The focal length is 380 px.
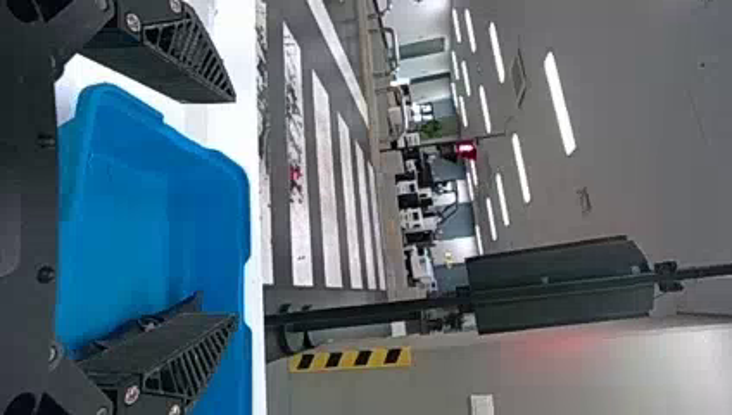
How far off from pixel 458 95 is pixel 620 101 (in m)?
5.097

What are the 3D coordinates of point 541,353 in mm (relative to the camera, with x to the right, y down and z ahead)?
(963, 841, 2120)

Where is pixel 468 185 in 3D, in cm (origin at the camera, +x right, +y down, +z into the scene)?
(220.4, -45.3, 854.8)

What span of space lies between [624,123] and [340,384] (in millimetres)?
3038

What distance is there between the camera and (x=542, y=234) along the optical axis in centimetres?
606.5

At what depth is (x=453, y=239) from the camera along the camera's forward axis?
877.0cm

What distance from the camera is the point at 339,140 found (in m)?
4.614

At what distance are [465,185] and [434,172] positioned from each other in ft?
2.555

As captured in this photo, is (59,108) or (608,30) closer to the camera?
(59,108)

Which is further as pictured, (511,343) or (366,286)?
(366,286)

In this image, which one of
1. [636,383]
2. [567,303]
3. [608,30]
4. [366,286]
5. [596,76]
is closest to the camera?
[567,303]

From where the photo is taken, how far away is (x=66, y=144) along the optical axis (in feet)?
0.912

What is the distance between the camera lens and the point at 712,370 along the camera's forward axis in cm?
195.0

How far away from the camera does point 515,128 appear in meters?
6.666

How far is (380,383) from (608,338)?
1320 millimetres

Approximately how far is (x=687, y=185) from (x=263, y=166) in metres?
2.798

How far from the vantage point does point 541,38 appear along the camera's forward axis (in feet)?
15.617

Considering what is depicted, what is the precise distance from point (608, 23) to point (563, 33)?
982 mm

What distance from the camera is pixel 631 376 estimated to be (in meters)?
2.011

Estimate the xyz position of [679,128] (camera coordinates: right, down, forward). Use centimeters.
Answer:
(203.0, -50.8, 245.4)

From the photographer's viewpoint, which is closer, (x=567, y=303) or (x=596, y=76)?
(x=567, y=303)

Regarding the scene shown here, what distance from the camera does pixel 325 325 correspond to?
2.408m

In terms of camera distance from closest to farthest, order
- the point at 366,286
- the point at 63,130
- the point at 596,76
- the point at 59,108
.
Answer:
the point at 63,130, the point at 59,108, the point at 596,76, the point at 366,286
